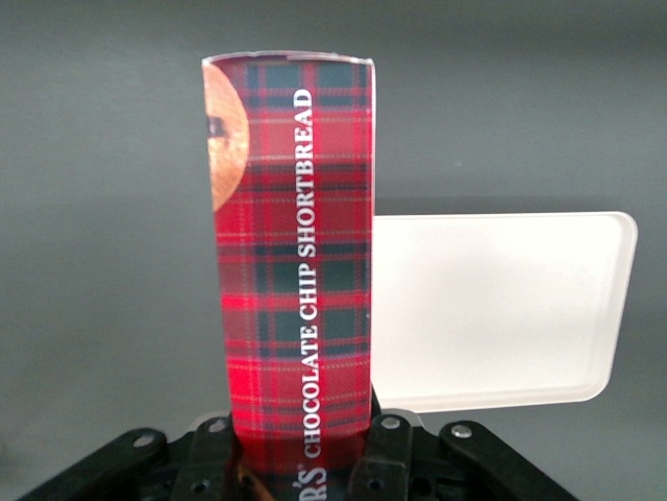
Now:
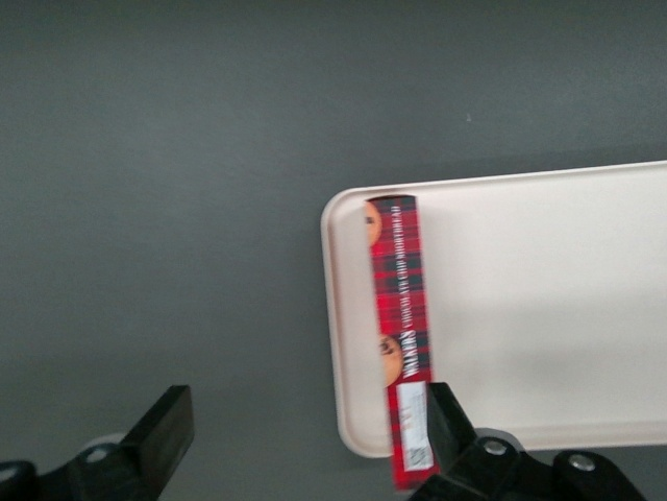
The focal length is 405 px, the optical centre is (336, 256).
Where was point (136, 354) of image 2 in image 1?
[199, 337]
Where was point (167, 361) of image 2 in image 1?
[224, 342]
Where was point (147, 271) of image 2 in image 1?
[209, 273]
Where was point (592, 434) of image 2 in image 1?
[529, 390]
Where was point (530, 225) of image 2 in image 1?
[508, 249]
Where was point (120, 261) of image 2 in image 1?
[185, 264]
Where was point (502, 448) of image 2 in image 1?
on the gripper
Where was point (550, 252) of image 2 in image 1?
[519, 268]
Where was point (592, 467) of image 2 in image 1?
on the gripper
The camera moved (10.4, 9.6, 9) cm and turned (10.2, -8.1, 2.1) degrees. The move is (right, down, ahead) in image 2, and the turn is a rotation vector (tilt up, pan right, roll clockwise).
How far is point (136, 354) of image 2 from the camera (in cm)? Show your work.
In image 1: (199, 337)
Lens distortion: small
Corrected for the turn = (199, 337) rotated by (-10.2, 8.1, -2.1) degrees = (259, 415)
Disparity in x = 259 - 136 = 123 px
Pixels from centre = 259 - 336 = -77 px
Depth = (focal length × move right - pixels from centre × move ahead) / disparity = (405 × 10.4 - (-77) × 9) / 123 = (4212 - (-693)) / 123 = 4905 / 123 = 39.9 cm
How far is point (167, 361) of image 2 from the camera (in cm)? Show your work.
In image 1: (224, 342)
Lens distortion: small
Corrected for the turn = (224, 342) rotated by (-10.2, 8.1, -2.1) degrees = (284, 421)
Disparity in x = 284 - 167 = 117 px
Pixels from centre = 284 - 336 = -52 px
Depth = (focal length × move right - pixels from centre × move ahead) / disparity = (405 × 10.4 - (-52) × 9) / 117 = (4212 - (-468)) / 117 = 4680 / 117 = 40.0 cm
